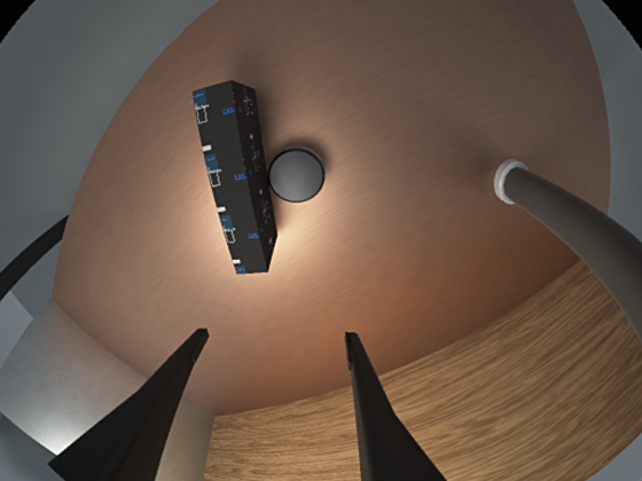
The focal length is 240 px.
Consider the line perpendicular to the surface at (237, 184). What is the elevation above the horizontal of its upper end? Around 90°.
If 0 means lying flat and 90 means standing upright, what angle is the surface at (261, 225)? Around 89°.
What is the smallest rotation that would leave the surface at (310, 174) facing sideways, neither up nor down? Around 90°.
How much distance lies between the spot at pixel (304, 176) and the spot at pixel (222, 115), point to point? Around 15.1 centimetres.
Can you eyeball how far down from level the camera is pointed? Around 61°.
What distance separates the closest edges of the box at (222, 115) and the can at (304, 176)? Around 0.7 centimetres.
